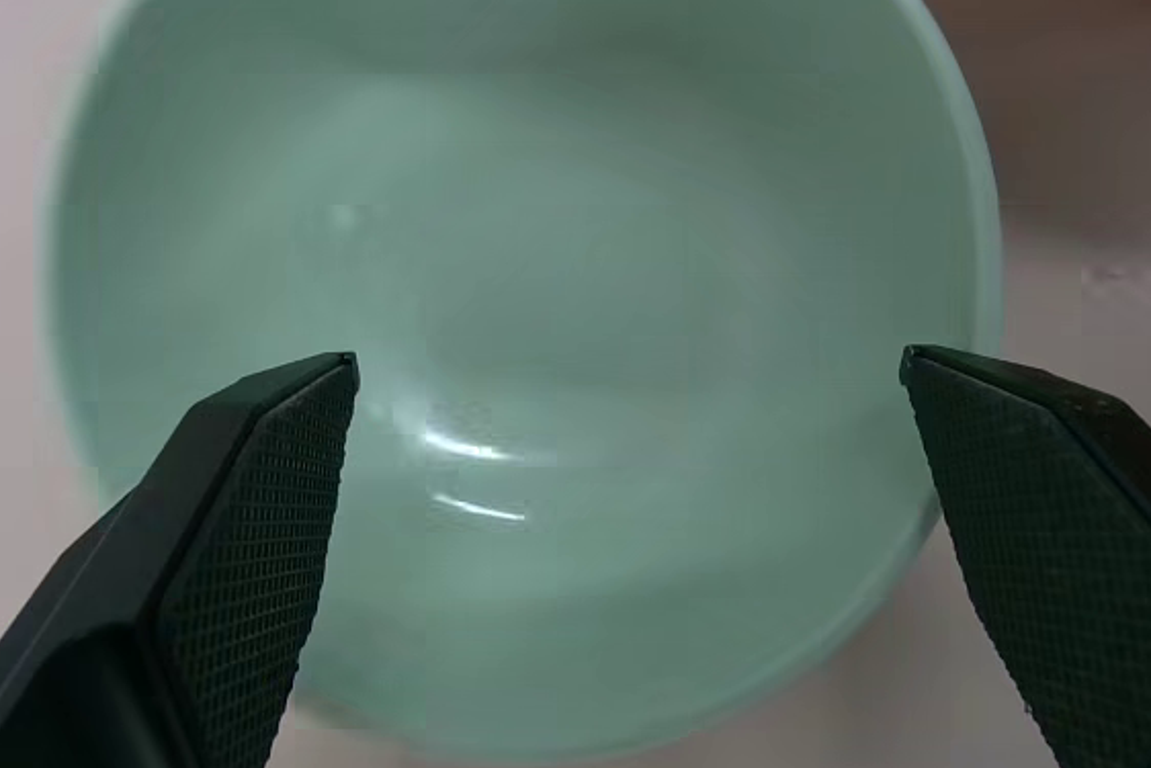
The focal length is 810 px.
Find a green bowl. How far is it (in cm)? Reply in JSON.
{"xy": [519, 283], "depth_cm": 16.0}
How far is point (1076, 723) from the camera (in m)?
0.069
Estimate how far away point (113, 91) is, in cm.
12.5
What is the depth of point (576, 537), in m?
0.149
